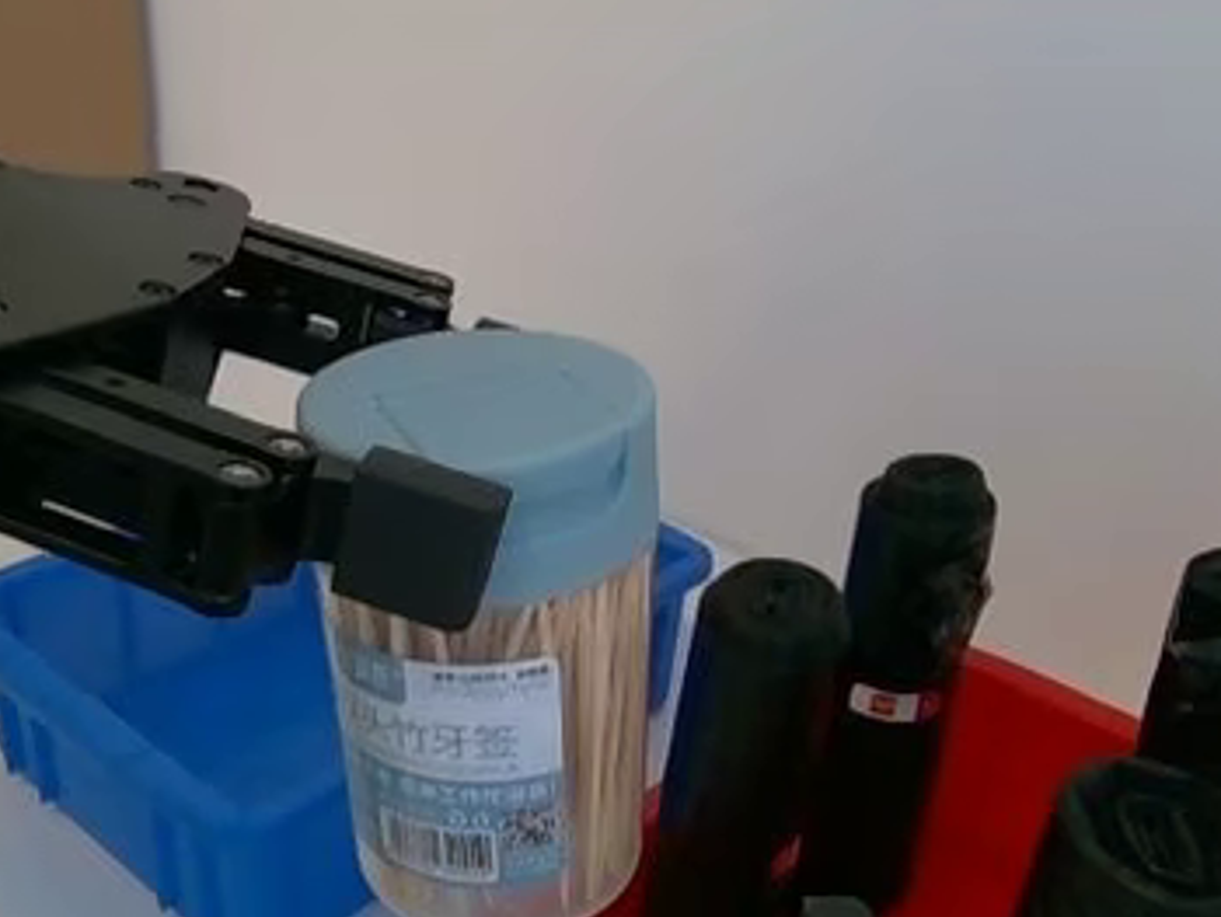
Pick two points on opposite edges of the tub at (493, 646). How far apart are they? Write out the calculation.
Physical size ≈ 4.5 cm
Edges: (328, 656), (650, 616)
Size in the image = √((650 - 328)² + (656 - 616)²) = 324 px
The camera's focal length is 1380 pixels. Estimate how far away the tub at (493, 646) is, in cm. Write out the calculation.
Depth = focal length × physical size / size in the image = 1380 × 4.5 / 324 = 19.2 cm
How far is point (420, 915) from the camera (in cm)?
20.6
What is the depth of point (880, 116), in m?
0.55
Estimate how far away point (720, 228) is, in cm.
62.2
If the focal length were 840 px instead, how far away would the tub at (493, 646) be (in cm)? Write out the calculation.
Depth = focal length × physical size / size in the image = 840 × 4.5 / 324 = 11.7 cm
